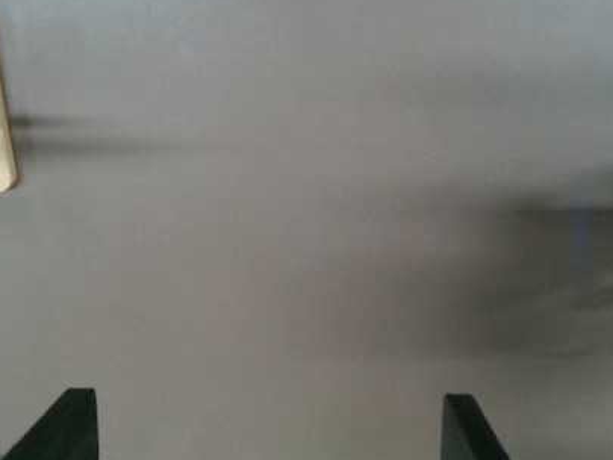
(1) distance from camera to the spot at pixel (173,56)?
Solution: 50.0 cm
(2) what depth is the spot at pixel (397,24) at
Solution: 49.3 cm
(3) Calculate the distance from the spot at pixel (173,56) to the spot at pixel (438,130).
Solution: 24.3 cm
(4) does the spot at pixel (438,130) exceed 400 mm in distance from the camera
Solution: yes
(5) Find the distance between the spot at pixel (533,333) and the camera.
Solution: 59.9 cm
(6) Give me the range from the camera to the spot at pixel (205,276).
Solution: 57.3 cm
